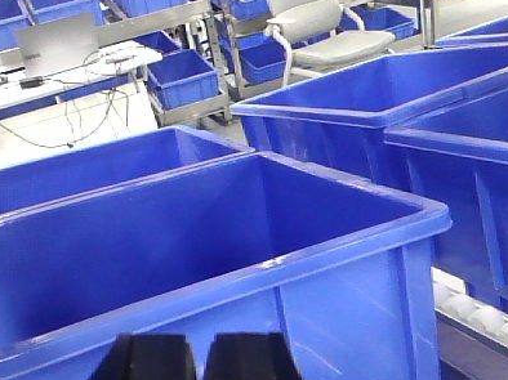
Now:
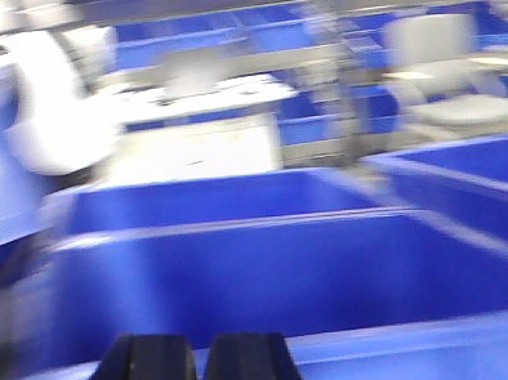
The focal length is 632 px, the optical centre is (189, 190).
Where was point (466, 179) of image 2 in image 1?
[312, 112]
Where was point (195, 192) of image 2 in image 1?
[46, 169]
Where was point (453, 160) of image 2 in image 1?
[305, 95]
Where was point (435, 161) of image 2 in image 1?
[284, 100]
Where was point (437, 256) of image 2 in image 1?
[286, 194]
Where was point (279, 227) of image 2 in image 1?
[123, 191]
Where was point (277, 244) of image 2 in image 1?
[125, 209]
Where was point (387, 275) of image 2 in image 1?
[244, 221]
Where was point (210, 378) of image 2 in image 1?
on the gripper
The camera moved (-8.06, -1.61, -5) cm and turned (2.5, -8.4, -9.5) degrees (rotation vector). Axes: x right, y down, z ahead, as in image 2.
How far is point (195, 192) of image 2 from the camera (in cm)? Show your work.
In image 1: (46, 169)
Lens distortion: small
Without the rotation = (46, 169) rotated by (-2.5, 8.4, 9.5) degrees = (144, 181)
Disparity in x = 144 - 195 = -51 px
Pixels from centre = 144 - 189 = -45 px
Depth = (focal length * move right - pixels from centre * move ahead) / disparity = (632 * (-8.06) - (-45) * (-5)) / (-51) = (-5093.92 - 225) / (-51) = -5318.92 / (-51) = 104.3 cm
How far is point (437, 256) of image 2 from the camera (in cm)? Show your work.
In image 1: (286, 194)
Lens distortion: small
Without the rotation = (286, 194) rotated by (-2.5, 8.4, 9.5) degrees = (379, 247)
Disparity in x = 379 - 437 = -58 px
Pixels from centre = 379 - 189 = 190 px
Depth = (focal length * move right - pixels from centre * move ahead) / disparity = (632 * (-8.06) - 190 * (-5)) / (-58) = (-5093.92 - (-950)) / (-58) = -4143.92 / (-58) = 71.4 cm
